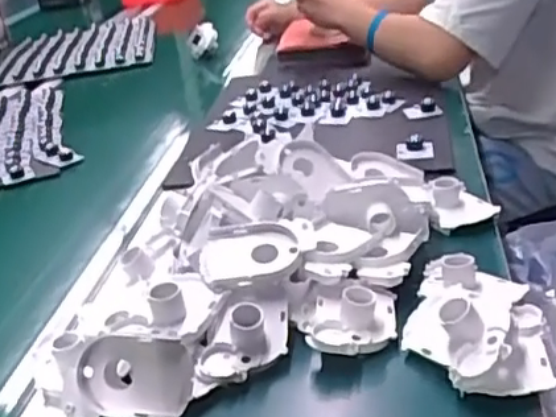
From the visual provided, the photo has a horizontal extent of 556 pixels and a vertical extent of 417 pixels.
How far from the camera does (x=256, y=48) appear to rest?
56.65 inches

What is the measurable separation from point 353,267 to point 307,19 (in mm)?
726

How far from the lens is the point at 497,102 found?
4.134 ft

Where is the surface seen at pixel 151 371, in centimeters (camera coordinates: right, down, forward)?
(-9.3, 12.0, 53.8)

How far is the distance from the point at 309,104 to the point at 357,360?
1.879ft

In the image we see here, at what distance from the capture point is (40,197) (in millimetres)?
1007

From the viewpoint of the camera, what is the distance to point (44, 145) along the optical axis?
1.069m

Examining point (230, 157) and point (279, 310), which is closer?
point (279, 310)

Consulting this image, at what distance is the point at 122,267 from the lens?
0.666m

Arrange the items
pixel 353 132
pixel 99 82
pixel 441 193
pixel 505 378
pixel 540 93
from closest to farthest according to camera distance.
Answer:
pixel 505 378, pixel 441 193, pixel 353 132, pixel 540 93, pixel 99 82

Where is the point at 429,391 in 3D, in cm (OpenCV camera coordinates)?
(11.3, 13.6, 55.2)

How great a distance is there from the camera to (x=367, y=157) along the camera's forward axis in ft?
2.701

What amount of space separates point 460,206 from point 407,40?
0.416 meters

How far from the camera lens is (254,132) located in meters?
1.036

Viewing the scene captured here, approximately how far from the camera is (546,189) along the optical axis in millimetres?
1288

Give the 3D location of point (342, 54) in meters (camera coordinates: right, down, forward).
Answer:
(0.109, -0.261, 1.293)

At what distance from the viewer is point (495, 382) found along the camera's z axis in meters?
0.512

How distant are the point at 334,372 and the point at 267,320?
0.066 meters

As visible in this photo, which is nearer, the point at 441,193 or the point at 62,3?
the point at 441,193

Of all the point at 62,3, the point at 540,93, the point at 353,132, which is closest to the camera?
the point at 353,132

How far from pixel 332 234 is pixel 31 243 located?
513 mm

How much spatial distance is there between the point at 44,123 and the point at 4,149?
0.319 ft

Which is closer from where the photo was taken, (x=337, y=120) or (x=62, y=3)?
(x=337, y=120)
